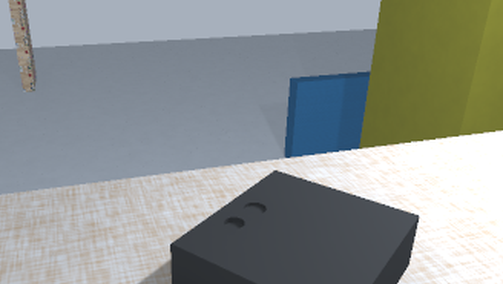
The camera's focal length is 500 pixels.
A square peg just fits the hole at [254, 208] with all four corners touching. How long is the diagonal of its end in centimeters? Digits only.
2.1
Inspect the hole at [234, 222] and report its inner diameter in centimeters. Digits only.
1.8
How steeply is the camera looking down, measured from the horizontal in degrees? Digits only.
23
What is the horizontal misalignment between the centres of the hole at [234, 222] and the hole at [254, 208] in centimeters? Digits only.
3.1
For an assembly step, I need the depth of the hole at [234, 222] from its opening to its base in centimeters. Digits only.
0.5
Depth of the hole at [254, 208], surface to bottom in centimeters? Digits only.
0.3
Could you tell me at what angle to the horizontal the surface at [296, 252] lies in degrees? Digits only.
0
